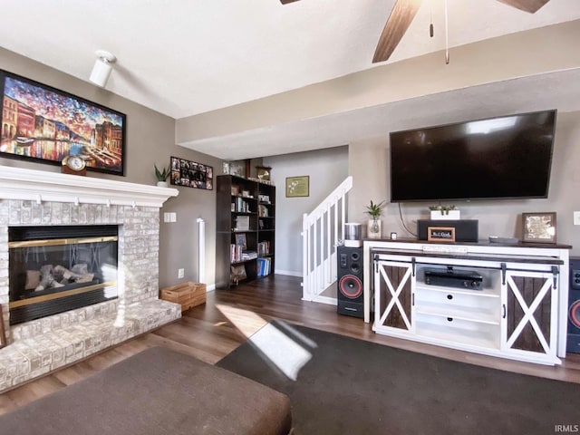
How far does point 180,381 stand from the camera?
105 centimetres

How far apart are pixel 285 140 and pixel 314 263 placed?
5.56 ft

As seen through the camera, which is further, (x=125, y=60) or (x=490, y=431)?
(x=125, y=60)

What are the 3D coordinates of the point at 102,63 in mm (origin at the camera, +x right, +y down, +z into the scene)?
(-1560, -1280, 2055)

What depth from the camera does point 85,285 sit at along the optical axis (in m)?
2.51

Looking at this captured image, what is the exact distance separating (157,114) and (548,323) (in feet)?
14.5

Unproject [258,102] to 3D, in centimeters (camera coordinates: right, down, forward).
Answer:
(-35, -127, 274)

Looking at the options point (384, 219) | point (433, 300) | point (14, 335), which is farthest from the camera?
point (384, 219)

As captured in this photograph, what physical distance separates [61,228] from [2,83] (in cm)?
124

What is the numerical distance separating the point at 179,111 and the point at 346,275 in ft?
9.44

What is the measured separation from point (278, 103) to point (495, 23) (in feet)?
5.88

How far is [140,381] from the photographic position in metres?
1.05

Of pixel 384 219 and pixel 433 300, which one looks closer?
pixel 433 300

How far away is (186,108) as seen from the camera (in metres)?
3.01

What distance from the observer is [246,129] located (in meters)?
2.80

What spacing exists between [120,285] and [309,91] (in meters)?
2.88

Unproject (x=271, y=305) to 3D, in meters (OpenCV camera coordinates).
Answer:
(-0.24, 1.14, 3.18)

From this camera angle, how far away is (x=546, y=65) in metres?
1.72

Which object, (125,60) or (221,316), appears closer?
(125,60)

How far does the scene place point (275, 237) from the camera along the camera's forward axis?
16.8ft

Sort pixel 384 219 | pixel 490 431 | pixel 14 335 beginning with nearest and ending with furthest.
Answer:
pixel 490 431 → pixel 14 335 → pixel 384 219

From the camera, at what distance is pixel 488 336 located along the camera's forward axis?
2.22m

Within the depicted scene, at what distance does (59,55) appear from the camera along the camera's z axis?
2.08m
